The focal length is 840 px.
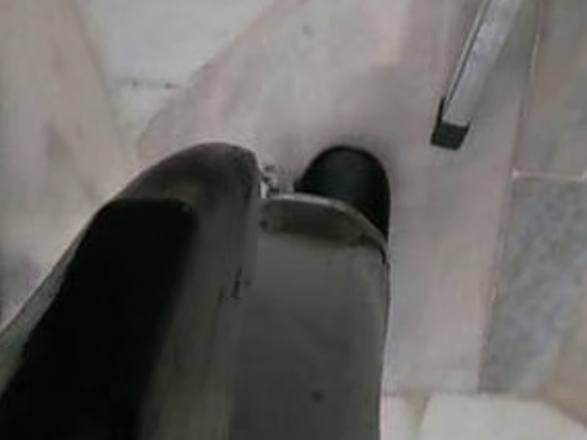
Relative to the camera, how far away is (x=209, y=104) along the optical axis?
613 mm

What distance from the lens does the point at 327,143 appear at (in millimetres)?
609

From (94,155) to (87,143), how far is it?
0.034 ft

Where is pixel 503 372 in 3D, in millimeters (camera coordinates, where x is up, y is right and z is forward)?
(-115, 160, 637)

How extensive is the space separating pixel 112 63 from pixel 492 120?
0.281m

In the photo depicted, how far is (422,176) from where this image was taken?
606 mm

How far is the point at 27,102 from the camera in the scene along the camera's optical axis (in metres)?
0.629

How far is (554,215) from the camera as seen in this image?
23.73 inches

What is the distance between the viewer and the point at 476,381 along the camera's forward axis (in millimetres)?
641

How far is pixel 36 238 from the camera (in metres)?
0.654

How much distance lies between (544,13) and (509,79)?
0.053 m

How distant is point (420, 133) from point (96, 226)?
0.534 m

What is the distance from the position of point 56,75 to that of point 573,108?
1.241 feet

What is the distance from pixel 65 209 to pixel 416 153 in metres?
0.267

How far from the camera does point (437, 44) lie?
0.581 m

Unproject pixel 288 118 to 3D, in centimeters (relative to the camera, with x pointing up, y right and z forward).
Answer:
(7.4, -0.3, 60.8)

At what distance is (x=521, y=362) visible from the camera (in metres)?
0.634

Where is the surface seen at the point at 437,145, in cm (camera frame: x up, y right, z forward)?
(5.4, 10.5, 59.8)
